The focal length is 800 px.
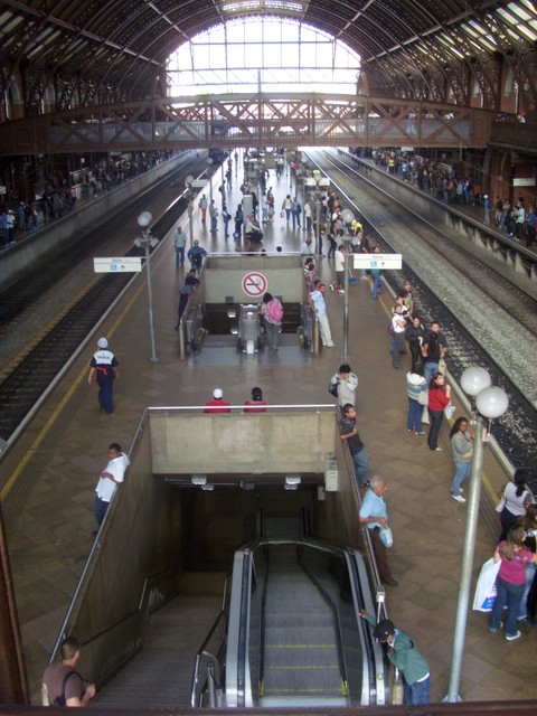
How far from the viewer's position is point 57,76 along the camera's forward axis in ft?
155

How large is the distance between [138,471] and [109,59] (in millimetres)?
49946

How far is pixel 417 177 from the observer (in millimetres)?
50156

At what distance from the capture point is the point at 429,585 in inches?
374

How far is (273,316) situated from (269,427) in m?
4.77

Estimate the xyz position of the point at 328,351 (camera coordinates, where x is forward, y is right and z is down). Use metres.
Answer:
(18.36, 1.37, -0.14)

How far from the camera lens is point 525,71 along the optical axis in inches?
1362

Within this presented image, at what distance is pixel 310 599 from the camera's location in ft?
32.6

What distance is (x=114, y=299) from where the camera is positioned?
24422mm

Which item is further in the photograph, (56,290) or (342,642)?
(56,290)

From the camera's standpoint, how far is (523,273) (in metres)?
27.4

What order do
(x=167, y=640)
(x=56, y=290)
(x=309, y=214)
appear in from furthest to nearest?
(x=309, y=214), (x=56, y=290), (x=167, y=640)

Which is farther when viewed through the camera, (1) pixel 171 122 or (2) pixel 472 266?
(1) pixel 171 122

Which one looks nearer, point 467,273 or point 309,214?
point 467,273

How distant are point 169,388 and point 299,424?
314 centimetres

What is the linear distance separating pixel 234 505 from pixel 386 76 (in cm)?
6459

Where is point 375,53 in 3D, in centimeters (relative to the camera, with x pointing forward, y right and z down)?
(7081, 944, -2694)

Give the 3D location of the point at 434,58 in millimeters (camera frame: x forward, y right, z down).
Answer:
(52875, 10961, -19745)

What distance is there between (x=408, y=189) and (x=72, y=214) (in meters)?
22.1

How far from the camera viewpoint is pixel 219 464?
1467 centimetres

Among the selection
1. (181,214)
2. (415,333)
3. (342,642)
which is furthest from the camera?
(181,214)

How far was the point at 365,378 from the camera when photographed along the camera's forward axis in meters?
16.5

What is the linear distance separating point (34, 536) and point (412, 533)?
5114 millimetres
